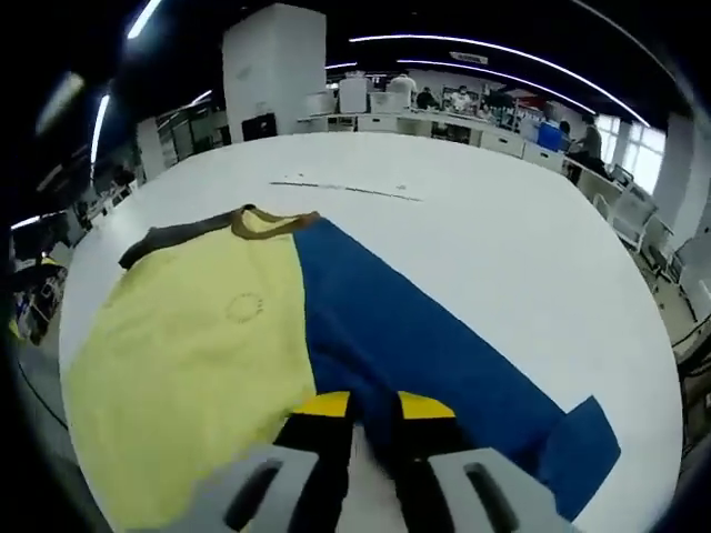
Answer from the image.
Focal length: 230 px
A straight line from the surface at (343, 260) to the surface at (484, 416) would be 7 in long.
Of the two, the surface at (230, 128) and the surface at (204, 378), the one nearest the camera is the surface at (204, 378).
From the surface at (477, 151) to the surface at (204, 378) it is 33 in.
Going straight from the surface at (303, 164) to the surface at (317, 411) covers 21 in.
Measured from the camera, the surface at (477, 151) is 24 in away.
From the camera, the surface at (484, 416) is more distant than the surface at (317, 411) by 1 in.
